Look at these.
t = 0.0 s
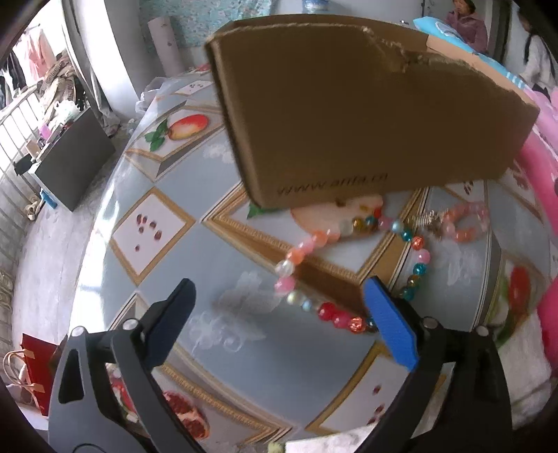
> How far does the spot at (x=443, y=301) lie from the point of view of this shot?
Roughly 101 millimetres.
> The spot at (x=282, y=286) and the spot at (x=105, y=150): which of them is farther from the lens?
The spot at (x=105, y=150).
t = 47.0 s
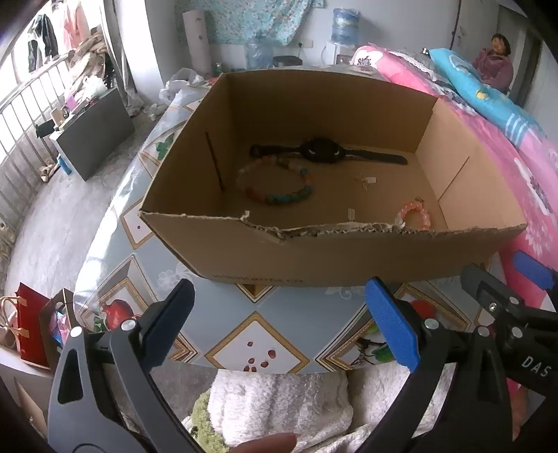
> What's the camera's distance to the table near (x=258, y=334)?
Roughly 166 millimetres.
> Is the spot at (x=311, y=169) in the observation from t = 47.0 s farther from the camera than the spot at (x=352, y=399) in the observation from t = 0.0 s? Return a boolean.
True
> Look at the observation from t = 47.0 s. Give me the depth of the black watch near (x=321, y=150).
Roughly 269 millimetres.
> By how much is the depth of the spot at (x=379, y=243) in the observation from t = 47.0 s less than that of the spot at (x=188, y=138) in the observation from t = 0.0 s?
101 millimetres.
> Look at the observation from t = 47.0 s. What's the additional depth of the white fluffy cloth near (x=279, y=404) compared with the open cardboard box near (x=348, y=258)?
Roughly 22 millimetres.
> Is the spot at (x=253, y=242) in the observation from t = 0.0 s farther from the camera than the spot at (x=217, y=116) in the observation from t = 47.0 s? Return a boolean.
False
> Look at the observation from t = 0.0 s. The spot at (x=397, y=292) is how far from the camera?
Roughly 109 millimetres.
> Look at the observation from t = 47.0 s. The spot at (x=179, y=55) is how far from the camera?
Roughly 1313 millimetres.
